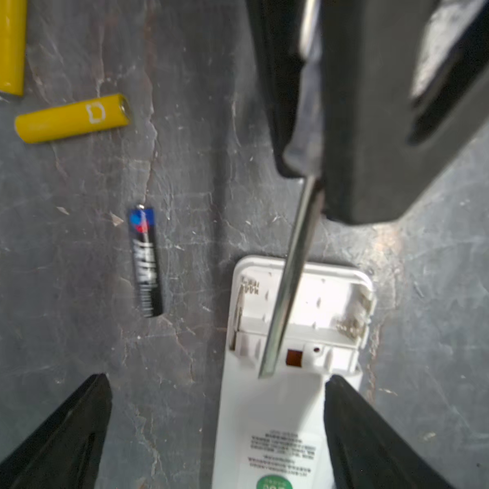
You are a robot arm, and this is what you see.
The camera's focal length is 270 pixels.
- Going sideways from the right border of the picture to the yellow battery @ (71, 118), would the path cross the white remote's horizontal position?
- Yes.
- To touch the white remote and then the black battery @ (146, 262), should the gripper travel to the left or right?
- Left.
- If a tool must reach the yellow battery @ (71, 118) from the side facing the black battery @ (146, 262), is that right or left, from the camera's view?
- Right.
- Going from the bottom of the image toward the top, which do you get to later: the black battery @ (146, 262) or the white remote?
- The black battery.
